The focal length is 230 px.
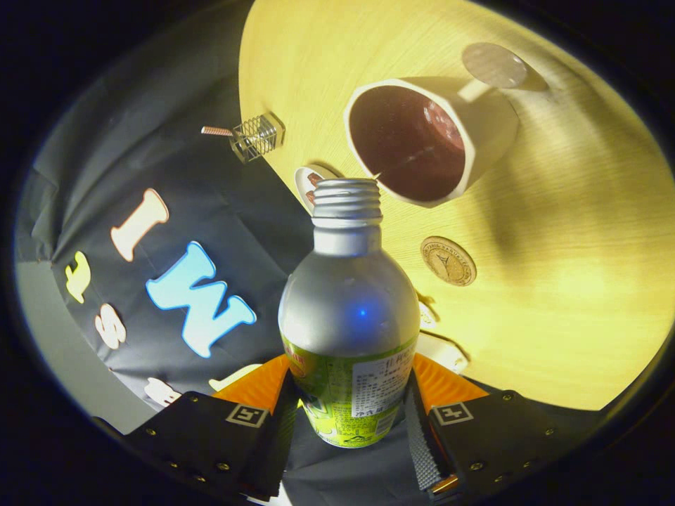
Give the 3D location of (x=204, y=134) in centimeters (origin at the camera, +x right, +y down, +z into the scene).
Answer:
(-52.4, -53.3, 67.4)

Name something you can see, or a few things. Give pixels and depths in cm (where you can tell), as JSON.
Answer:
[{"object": "wooden table", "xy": [569, 267]}, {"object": "uncapped bottle", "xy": [348, 316], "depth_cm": 7.7}, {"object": "white cup", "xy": [432, 137]}, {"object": "round coaster", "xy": [448, 261], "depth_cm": 35.7}]

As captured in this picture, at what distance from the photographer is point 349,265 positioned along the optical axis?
84mm

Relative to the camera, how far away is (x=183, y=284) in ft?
2.123

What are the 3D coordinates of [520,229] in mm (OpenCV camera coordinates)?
(216, -35, 210)

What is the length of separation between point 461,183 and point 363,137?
0.265 feet

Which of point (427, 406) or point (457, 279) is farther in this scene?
point (457, 279)

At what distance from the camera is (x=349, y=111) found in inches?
4.85

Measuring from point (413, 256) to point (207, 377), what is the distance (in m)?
0.833

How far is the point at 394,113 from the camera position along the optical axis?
0.446ft

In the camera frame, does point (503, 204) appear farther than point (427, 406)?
Yes

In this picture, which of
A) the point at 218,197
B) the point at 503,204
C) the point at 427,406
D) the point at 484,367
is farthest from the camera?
the point at 218,197

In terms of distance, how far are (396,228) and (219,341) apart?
68.6cm

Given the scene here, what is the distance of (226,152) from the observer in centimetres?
70.1

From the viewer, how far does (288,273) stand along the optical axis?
0.719 meters

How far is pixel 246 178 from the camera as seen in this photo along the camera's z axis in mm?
716

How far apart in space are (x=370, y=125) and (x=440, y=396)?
0.192 m

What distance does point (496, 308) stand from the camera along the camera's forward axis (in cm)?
32.9
